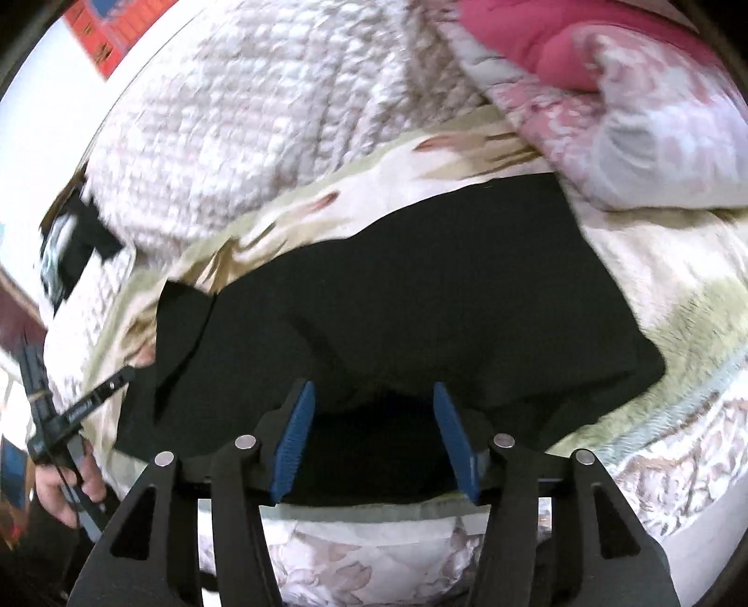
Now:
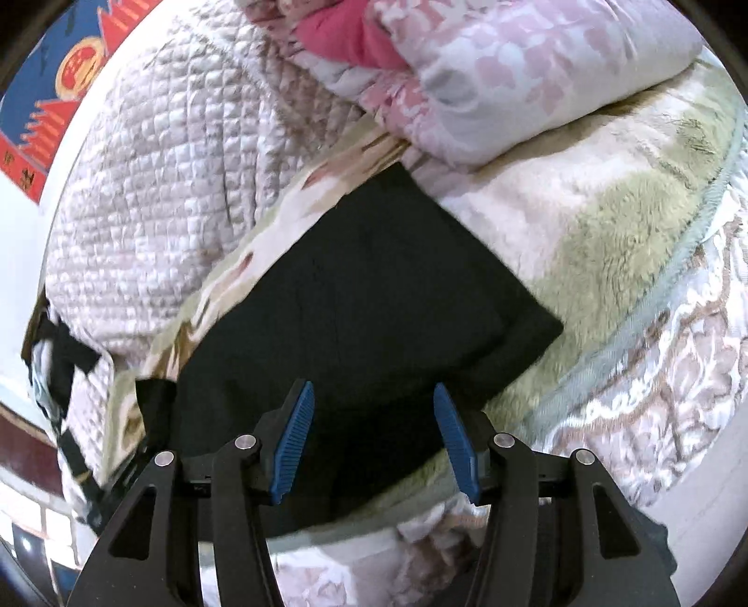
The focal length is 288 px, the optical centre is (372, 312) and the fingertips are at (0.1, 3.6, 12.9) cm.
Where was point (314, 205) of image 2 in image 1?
[429, 172]
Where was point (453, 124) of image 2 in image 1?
[612, 166]
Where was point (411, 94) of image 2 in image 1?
[566, 114]
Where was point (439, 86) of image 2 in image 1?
[625, 133]
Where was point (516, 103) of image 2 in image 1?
[675, 181]
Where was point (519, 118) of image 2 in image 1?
[670, 192]
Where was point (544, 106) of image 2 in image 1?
[689, 192]
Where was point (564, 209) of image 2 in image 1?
[682, 283]
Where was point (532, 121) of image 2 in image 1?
[675, 198]
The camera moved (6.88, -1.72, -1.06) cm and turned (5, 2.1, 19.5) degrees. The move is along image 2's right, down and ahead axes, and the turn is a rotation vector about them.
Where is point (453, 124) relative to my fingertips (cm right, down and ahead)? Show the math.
Match in image 1: (612, 166)
Lens distortion: too large to triangulate
Estimated depth ~ 14.9 cm
Right of the camera ~ 5.1 cm
Down from the camera ~ -11.9 cm
Offset = (right, down, depth) - fingertips = (5.1, -11.9, 14.9) - (0.1, 3.6, 12.9) = (5.0, -15.5, 2.0) cm
Would closing now pinch that exact spot? no
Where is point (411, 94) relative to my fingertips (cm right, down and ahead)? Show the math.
Match in image 1: (566, 114)
Lens distortion: too large to triangulate
Estimated depth ~ 20.7 cm
Right of the camera ~ 3.5 cm
Down from the camera ~ -20.1 cm
Offset = (right, down, depth) - fingertips = (3.5, -20.1, 20.7) - (0.1, 3.6, 12.9) = (3.4, -23.7, 7.8) cm
Would closing now pinch that exact spot? no
